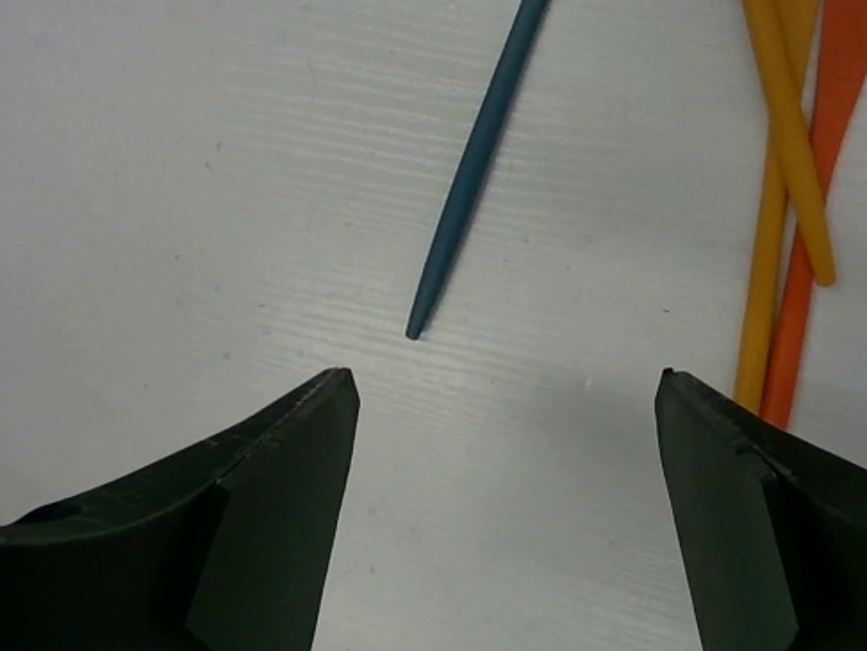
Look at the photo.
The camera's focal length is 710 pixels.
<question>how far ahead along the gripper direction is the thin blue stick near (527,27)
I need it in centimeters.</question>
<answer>Approx. 10.2 cm.</answer>
